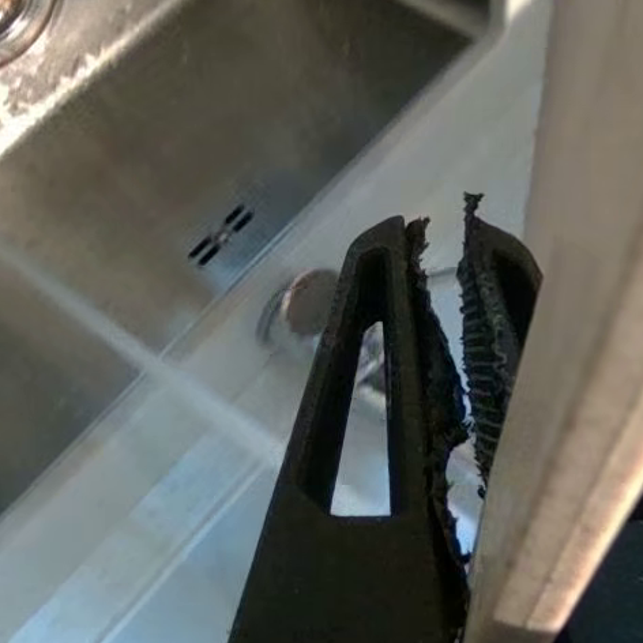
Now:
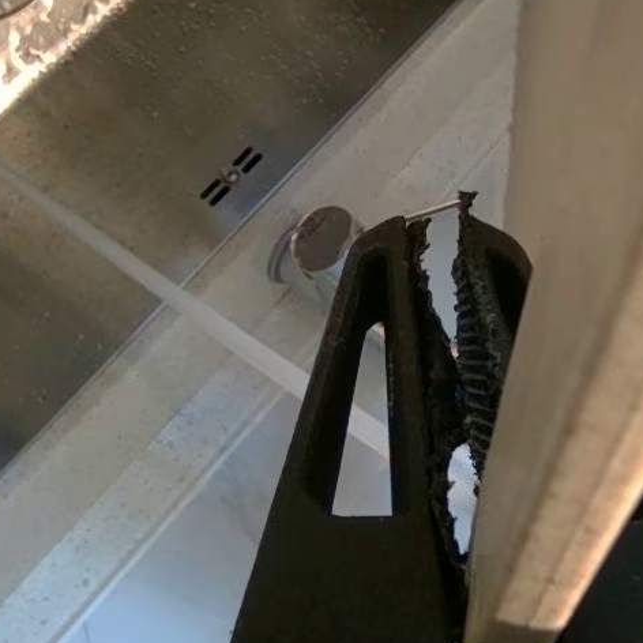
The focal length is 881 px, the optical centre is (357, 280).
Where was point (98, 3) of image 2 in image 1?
[89, 56]
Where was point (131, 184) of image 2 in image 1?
[118, 242]
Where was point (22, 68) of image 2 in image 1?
[8, 122]
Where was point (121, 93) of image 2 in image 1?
[110, 148]
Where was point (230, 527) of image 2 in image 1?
[214, 602]
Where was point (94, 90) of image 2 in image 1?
[83, 145]
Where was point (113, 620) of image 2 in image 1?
out of view
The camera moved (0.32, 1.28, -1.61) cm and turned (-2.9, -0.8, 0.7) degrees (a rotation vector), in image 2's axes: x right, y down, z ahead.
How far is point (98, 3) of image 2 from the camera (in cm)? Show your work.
Same point in image 1: (89, 56)
Lens distortion: small
Corrected for the turn = (89, 56) rotated by (2.9, 0.8, -0.7) degrees = (96, 12)
Parallax in y = 12 - 3 = 9 px, too small to triangulate
Depth by eye ~ 64.0 cm
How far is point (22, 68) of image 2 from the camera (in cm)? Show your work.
Same point in image 1: (8, 122)
Lens distortion: small
Corrected for the turn = (8, 122) rotated by (2.9, 0.8, -0.7) degrees = (16, 81)
Parallax in y = 81 - 68 = 13 px
Pixels from centre = 81 - 280 = -199 px
Depth = (focal length * move down - pixels from centre * move ahead) / parallax = (881 * 1.28 - (-199) * (-1.61)) / 13 = (1127.68 - 320.39) / 13 = 807.29 / 13 = 62.1 cm
